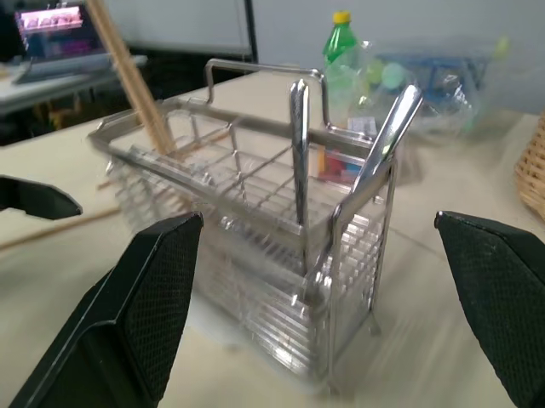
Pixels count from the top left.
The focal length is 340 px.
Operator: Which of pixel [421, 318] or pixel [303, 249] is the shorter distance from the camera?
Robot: Pixel [303, 249]
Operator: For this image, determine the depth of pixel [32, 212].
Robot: 0.256 m
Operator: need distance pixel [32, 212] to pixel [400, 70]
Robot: 0.453 m
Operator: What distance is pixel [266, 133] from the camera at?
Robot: 0.226 m
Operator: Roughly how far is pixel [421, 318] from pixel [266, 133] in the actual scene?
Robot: 0.183 m
